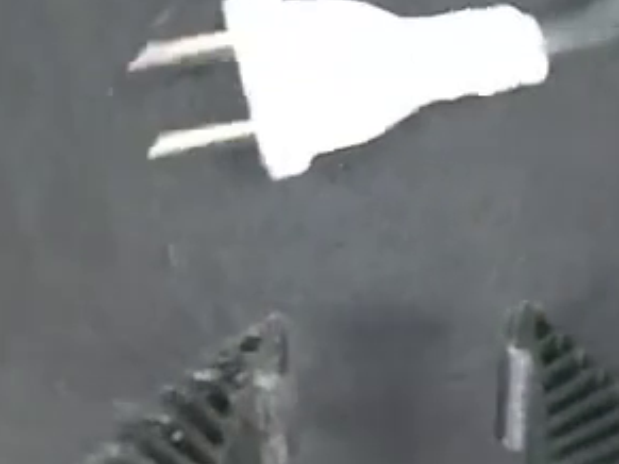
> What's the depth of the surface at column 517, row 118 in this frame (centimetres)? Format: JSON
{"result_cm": 14.2}
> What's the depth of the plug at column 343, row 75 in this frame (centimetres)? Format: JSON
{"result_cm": 13.8}
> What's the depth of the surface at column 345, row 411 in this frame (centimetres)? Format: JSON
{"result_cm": 16.7}
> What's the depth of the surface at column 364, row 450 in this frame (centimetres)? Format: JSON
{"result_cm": 17.1}
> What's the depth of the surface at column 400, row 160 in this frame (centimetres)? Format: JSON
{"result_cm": 14.5}
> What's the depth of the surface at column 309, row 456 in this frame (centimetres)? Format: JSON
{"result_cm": 17.2}
